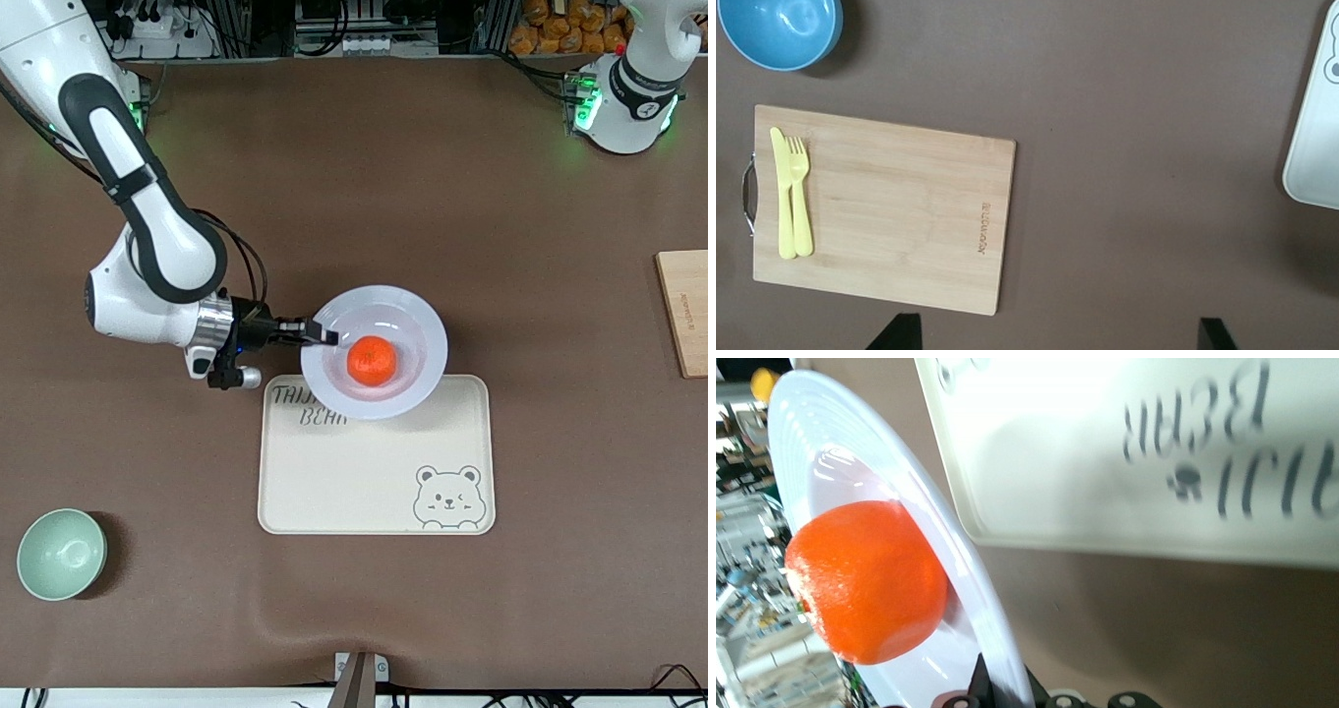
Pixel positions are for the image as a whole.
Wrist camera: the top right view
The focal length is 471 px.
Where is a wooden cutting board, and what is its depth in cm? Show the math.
Position in the image: (881, 209)
Edges: (757, 193), (1007, 229)
Span in pixels = √((1007 − 757)² + (229 − 193)²) = 253 px
Real span ≈ 32.8 cm
Distance from the camera = focal length × real span / span in pixels = 471 × 32.8 / 253 = 61.1 cm
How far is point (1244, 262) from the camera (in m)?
0.625
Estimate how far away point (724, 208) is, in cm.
62.0
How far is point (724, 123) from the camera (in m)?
0.600
